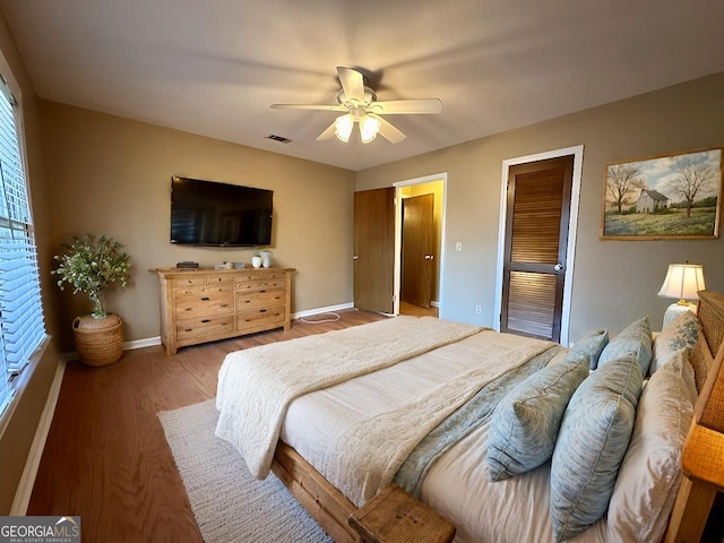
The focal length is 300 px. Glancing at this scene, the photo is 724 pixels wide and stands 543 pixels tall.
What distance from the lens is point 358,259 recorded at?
5.27m

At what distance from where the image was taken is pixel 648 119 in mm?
2592

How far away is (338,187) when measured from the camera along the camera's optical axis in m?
5.18

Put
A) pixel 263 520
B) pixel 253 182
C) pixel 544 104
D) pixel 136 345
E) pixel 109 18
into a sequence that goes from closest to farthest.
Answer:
pixel 263 520
pixel 109 18
pixel 544 104
pixel 136 345
pixel 253 182

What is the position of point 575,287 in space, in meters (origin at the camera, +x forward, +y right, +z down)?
(3.07, 2.21, 0.17)

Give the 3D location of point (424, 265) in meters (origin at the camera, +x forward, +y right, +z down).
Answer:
(5.68, 1.20, -0.12)

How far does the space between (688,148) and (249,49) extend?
3518mm

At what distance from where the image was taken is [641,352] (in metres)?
1.25

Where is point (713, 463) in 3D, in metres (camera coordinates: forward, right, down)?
(0.57, 0.67, 0.37)

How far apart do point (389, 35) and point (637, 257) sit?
2.82 meters

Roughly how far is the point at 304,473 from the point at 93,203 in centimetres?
351

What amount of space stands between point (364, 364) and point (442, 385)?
43 centimetres

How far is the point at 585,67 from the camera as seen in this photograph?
7.30 feet

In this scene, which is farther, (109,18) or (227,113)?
(227,113)

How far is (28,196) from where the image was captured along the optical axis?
2180 millimetres

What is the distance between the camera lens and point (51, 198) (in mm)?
2848

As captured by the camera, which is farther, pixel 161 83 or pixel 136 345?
pixel 136 345

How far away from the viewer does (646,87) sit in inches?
98.5

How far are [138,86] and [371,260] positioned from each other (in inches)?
140

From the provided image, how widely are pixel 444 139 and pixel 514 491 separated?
375 centimetres

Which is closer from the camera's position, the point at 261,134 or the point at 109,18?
the point at 109,18

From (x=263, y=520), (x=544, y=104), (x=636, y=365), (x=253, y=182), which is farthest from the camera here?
(x=253, y=182)

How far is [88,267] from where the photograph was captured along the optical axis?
8.95 ft
